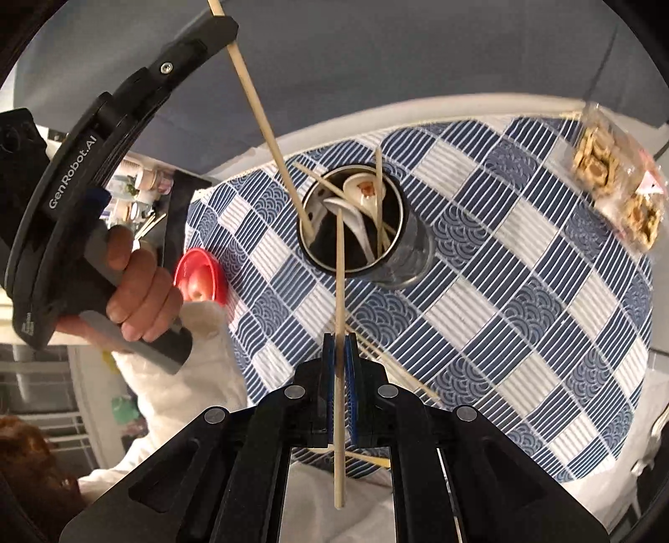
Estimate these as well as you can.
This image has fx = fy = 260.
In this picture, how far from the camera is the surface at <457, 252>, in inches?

12.5 inches.

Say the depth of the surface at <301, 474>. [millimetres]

357 millimetres.

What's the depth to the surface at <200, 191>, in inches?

23.9 inches.

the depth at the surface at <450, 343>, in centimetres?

31.2 centimetres.

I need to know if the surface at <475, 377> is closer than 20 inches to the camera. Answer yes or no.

Yes.

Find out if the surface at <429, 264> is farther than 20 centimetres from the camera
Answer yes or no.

Yes.

